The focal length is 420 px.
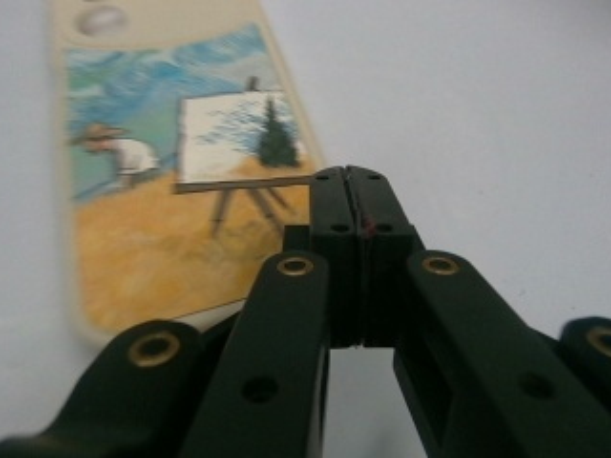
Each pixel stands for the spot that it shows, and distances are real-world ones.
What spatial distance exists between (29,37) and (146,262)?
0.126 m

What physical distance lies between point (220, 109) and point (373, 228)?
9.0 centimetres

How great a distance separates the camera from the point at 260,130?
5.77 inches

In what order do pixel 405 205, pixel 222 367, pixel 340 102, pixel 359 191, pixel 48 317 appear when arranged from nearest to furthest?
pixel 222 367
pixel 359 191
pixel 48 317
pixel 405 205
pixel 340 102

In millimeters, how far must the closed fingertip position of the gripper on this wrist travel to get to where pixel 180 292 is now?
50

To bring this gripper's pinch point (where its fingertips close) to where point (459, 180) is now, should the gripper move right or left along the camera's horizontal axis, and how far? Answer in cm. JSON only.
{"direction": "right", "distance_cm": 4.7}

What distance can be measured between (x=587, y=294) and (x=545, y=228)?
0.026 m

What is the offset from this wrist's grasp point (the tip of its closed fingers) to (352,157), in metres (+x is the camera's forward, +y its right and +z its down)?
(0.045, 0.008, -0.022)

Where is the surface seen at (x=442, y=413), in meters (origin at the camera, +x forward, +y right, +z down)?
(0.069, 0.023, 0.031)

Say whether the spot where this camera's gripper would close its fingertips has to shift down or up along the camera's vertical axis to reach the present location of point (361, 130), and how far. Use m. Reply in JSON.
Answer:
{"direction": "up", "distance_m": 0.033}

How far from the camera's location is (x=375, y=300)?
86 mm

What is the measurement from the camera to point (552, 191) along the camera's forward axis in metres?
0.149

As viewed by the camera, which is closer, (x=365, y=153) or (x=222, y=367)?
(x=222, y=367)

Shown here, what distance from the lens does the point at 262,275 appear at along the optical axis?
0.076 m

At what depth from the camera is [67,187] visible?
143mm

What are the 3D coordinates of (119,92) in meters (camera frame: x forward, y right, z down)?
(0.151, -0.067, -0.049)

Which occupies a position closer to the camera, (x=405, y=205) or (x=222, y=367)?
(x=222, y=367)

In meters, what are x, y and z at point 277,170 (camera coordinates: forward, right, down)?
(0.136, -0.009, -0.019)

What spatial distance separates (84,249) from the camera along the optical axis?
12.4 centimetres

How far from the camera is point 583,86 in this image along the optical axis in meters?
0.176

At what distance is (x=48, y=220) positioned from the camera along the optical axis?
13.7 centimetres

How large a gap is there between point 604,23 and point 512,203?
12.8 cm

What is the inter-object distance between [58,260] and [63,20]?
0.116 m

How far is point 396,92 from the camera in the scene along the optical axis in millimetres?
170

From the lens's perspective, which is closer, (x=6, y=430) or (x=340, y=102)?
(x=6, y=430)

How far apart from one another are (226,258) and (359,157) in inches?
2.53

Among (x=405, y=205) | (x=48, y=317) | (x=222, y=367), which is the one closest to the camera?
(x=222, y=367)
